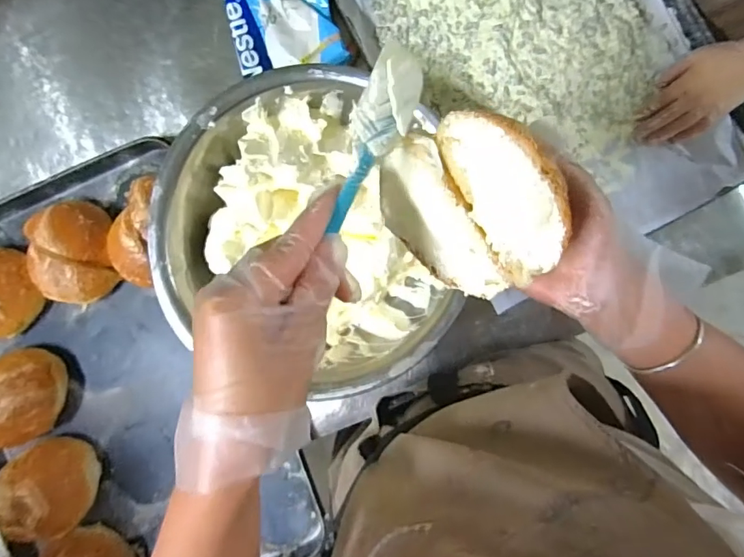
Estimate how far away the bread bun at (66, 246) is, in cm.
61.8
